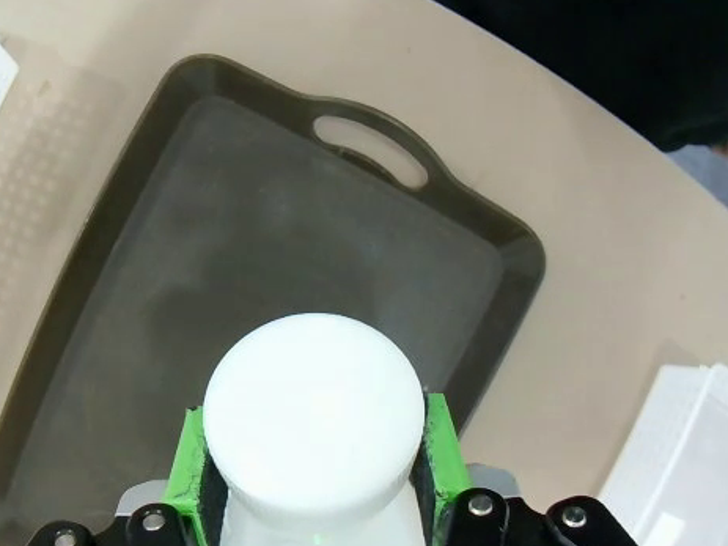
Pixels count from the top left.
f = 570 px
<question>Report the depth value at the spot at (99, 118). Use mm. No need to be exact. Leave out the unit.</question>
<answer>360</answer>
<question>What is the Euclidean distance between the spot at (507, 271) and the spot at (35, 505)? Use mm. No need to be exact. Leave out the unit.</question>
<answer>391</answer>
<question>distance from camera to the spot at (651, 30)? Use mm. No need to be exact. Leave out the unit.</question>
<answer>331</answer>
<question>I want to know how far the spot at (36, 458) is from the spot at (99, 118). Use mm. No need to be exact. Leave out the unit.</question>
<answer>250</answer>
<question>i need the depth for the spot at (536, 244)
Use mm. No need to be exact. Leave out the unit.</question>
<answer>384</answer>
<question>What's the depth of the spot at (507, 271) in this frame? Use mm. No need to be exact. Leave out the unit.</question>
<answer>400</answer>
